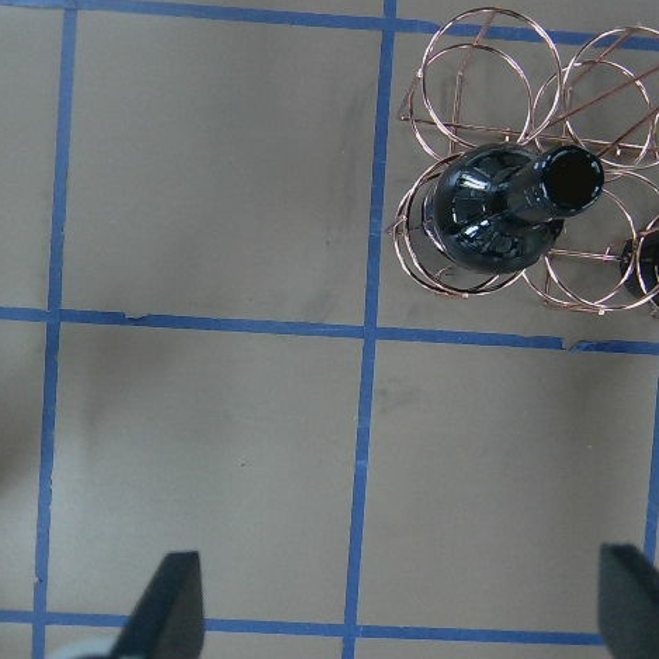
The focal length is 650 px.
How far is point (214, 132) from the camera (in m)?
0.50
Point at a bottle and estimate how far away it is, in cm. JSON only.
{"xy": [499, 203], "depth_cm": 31.9}
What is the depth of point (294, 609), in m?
0.52
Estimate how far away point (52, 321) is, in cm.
50.3
